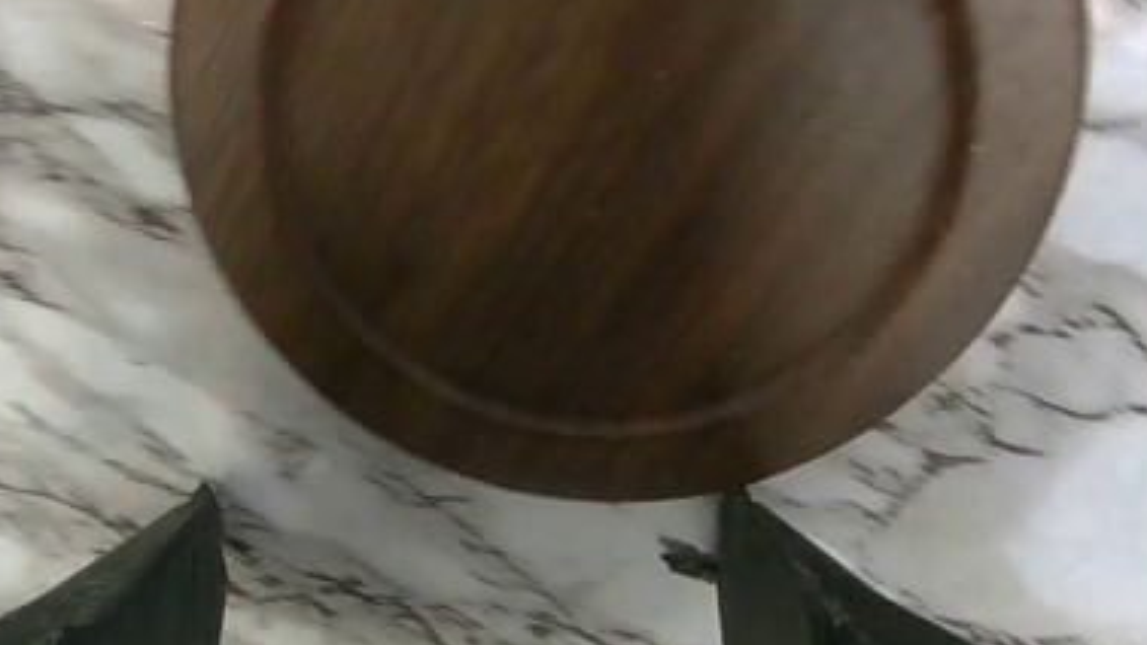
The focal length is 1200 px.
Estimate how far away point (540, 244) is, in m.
0.12
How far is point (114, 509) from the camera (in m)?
0.15
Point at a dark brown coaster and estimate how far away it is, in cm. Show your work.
Location: (625, 56)
Endpoints: (174, 65), (1084, 65)
Apparent span = 1084 - 174 = 910 px
Physical span ~ 8.8 cm
Distance = focal length * physical span / apparent span = 1200 * 8.8 / 910 = 11.6 cm
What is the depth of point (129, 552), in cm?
12.8
